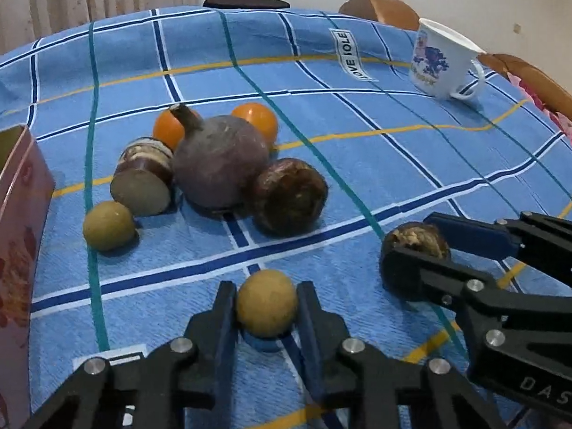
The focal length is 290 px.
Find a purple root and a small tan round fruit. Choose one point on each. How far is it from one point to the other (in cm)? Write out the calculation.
Purple root: at (219, 160), depth ≈ 13.1 cm
Small tan round fruit: at (266, 302), depth ≈ 10.6 cm
Gap across the image ≈ 6.2 cm
Depth gap = 13.1 − 10.6 = 2.5 cm
Distance = √(gap across the image² + depth gap²) = √(6.2² + 2.5²) = 6.7 cm
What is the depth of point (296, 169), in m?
0.136
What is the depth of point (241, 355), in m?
0.110
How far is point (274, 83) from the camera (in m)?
0.274
